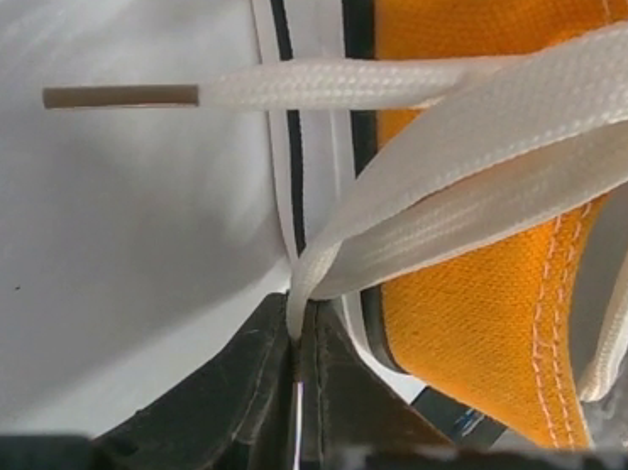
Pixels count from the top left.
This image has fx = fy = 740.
**From the camera's viewpoint, is point <217, 242> closer in than point <234, 398>? Reply YES or NO.**
NO

**Find the depth of point <515, 10>. Answer in centimeters.**
about 11 centimetres

**Can you tell how far point <591, 7> is from the camera, in centimeters?**
about 11 centimetres

